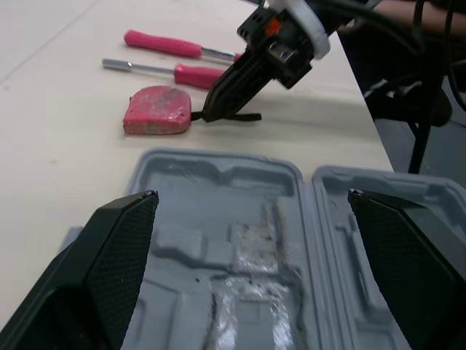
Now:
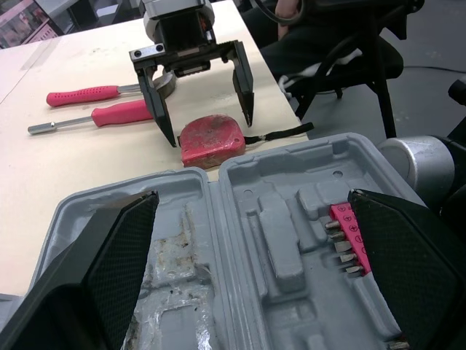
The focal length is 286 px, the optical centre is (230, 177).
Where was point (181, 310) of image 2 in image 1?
[258, 304]
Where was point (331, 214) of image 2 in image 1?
hidden
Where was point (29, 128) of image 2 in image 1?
[104, 60]
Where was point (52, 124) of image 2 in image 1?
[129, 64]
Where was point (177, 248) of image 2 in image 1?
[260, 239]
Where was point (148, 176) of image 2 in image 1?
[239, 156]
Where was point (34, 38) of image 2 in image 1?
out of view
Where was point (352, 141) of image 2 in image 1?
[451, 189]
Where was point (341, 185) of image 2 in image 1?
hidden
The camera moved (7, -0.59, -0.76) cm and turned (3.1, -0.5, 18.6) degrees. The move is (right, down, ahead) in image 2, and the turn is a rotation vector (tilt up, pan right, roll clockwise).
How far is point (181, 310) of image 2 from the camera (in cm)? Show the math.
Match in image 1: (258, 304)
Lens distortion: small
With the camera's turn undone = (258, 304) rotated by (-3.1, 0.5, -18.6) degrees = (304, 306)
Shift in x = 304 − 181 = 123 px
Pixels from centre = 304 − 230 = 74 px
Depth = (focal length × move right − pixels from centre × move ahead) / shift = (286 × 7 − 74 × (-0.76)) / 123 = (2002 − (-56.24)) / 123 = 2058.24 / 123 = 16.7 cm
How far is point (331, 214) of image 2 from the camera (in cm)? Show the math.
Match in image 1: hidden, so can't triangulate
Depth by eye ≈ 18.7 cm
